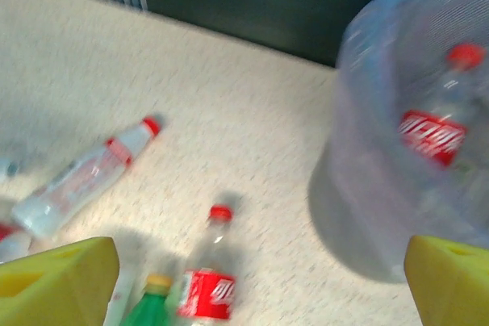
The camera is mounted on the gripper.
Question: From the tips of the fingers, how far forward along the approach axis is the cola bottle at (208, 278) (centimeters)?
Answer: about 17.3 cm

Question: From the tips of the fingers, how far forward along the approach axis is the red-labelled bottle at (436, 128) (centimeters)?
Answer: about 21.2 cm

Question: Which way should I jog the tool to line it up with the red-labelled bottle at (436, 128), left or right?
Answer: right

Question: Point the gripper at the cola bottle at (208, 278): going by the camera picture, up or down?
Answer: down

Question: Lateral offset direction of the cola bottle at (208, 278) relative to the TCP: left or right?
Answer: left

